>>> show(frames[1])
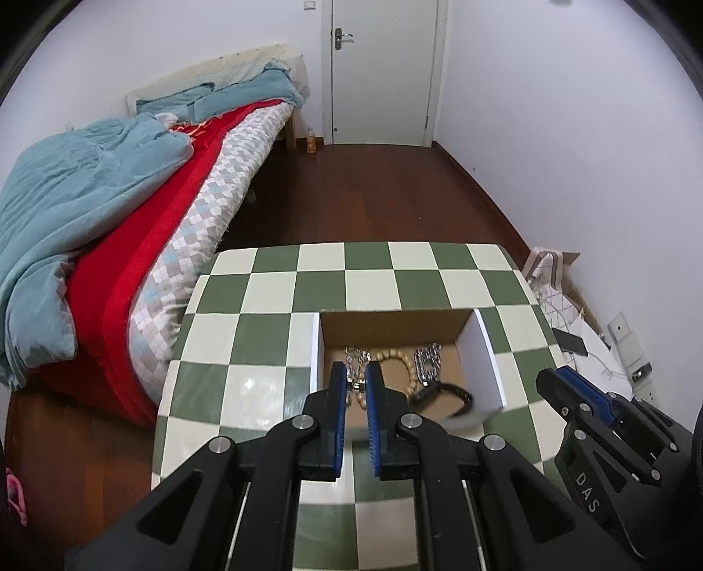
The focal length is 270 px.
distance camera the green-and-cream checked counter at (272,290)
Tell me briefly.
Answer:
The camera is 14.5 inches from the green-and-cream checked counter at (272,290).
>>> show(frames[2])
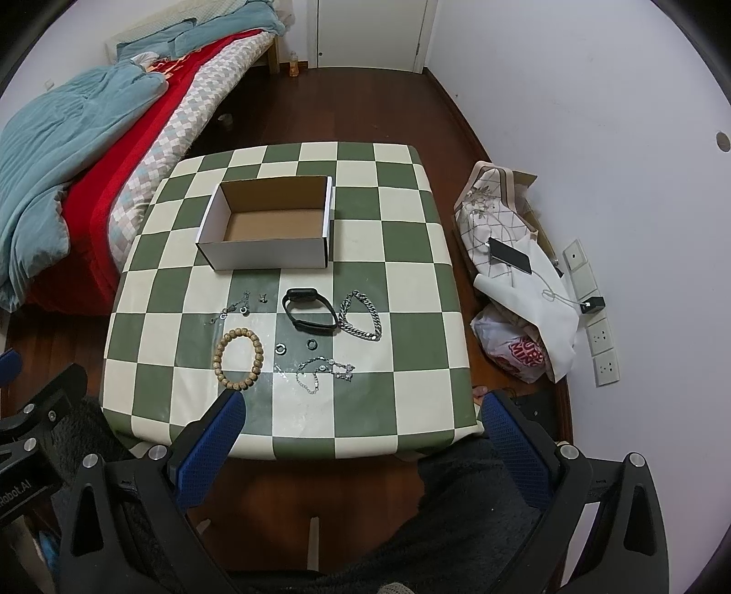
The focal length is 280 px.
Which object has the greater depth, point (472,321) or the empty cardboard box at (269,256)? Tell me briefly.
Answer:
It's point (472,321).
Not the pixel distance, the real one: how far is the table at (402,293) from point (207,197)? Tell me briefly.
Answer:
Approximately 14.9 inches.
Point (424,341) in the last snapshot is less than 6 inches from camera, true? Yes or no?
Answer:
No.
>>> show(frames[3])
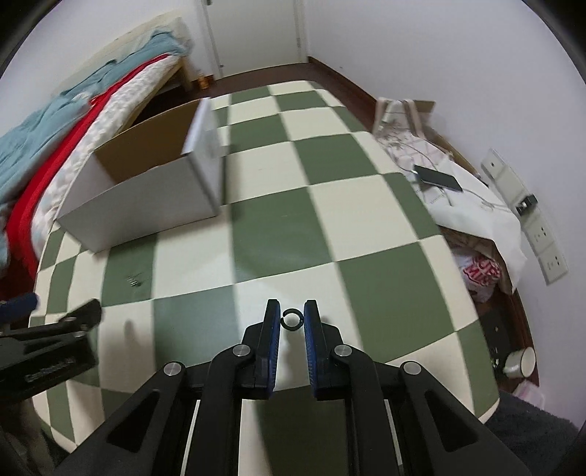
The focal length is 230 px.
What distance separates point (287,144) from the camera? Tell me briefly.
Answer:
Its depth is about 9.0 inches.
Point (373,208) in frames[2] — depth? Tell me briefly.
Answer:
Somewhere near 16.9 inches.
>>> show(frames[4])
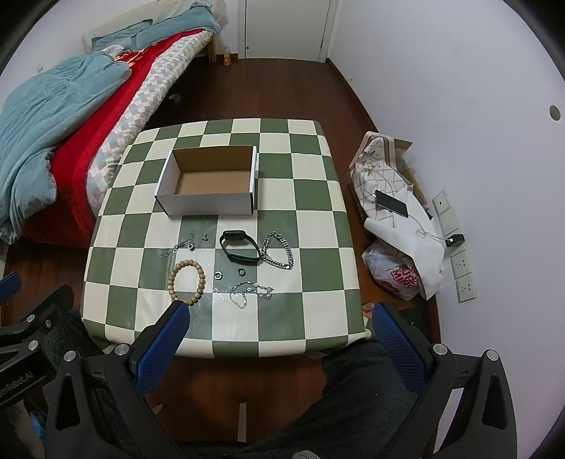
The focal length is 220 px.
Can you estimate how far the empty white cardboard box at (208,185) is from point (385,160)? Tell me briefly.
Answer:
Somewhere around 28.8 inches.
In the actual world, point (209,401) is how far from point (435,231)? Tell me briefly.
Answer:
~39.0 inches
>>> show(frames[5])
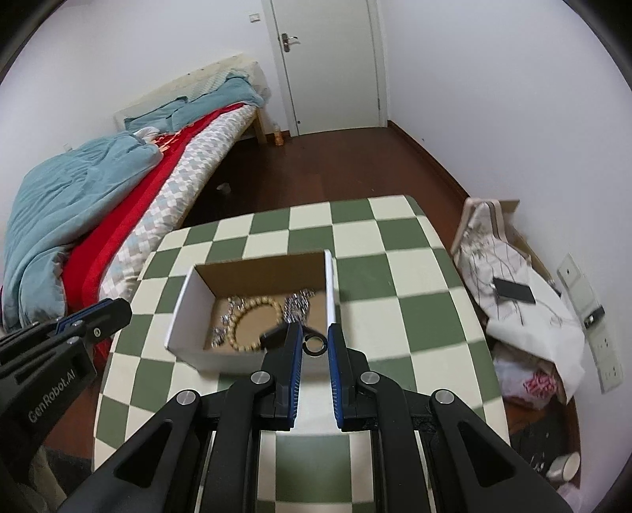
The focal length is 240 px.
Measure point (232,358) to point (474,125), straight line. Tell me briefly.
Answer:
approx 46.0 inches
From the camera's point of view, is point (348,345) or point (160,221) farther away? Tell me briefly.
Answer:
Point (160,221) is farther.
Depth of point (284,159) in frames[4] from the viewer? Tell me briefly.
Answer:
Around 18.0 inches.
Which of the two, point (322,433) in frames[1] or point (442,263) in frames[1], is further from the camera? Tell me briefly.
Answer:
Point (442,263) in frames[1] is further.
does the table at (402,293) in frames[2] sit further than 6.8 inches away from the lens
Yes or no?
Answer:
Yes.
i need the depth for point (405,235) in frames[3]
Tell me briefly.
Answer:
6.4 inches, roughly.
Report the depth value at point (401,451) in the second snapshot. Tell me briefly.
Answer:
Depth: 12.0 inches.
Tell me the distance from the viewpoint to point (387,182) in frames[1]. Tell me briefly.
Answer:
About 58.3 inches from the camera.
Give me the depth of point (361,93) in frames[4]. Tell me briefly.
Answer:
Its depth is about 47.1 inches.
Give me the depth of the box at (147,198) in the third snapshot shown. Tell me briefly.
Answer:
The box at (147,198) in the third snapshot shown sits about 5.8 inches away.
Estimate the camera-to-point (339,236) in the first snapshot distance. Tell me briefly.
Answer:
Depth: 44.4 inches.
